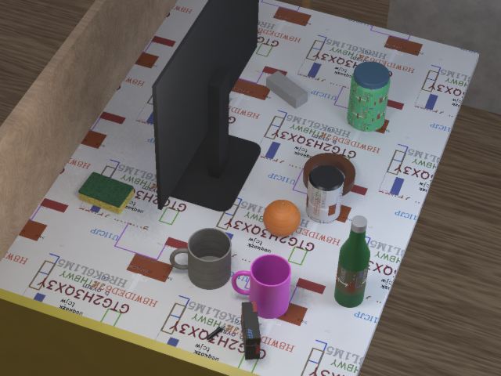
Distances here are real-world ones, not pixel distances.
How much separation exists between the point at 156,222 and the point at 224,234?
201mm

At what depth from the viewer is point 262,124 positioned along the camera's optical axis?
275.6 centimetres

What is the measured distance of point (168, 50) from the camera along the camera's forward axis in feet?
9.585

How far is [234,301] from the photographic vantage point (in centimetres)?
240.8

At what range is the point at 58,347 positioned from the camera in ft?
7.149

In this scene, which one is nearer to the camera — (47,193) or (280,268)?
(280,268)

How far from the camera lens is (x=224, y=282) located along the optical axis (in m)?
2.429

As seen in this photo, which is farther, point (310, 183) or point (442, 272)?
point (442, 272)

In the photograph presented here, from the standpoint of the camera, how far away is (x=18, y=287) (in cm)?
242.0

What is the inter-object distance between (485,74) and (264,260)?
5.217 feet

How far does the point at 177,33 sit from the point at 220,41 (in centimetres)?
55.7

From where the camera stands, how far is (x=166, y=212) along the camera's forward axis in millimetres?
2565

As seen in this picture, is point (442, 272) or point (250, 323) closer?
point (250, 323)

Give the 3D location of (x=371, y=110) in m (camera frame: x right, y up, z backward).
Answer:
(0.272, 0.175, -2.689)

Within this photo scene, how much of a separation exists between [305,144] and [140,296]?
560mm

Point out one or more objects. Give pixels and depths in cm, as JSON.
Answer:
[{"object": "bottle", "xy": [353, 265], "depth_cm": 230.7}, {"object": "monitor", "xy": [204, 108], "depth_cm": 245.9}]

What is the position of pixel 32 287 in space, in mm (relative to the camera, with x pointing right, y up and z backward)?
(-441, -202, -2419)

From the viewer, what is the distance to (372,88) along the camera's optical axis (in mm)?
2644
